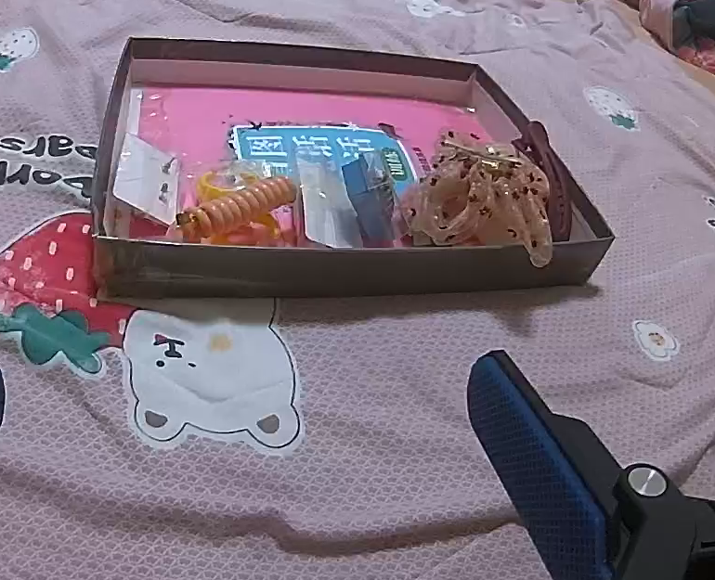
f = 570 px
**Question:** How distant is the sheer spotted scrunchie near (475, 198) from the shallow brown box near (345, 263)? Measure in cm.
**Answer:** 8 cm

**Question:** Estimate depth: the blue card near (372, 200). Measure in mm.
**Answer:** 311 mm

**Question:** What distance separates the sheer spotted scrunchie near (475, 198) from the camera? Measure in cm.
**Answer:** 30 cm

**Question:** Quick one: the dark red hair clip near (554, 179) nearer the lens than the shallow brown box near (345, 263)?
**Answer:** nope

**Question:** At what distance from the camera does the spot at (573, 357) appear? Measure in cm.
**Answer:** 31 cm

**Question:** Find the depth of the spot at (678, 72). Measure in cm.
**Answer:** 69 cm

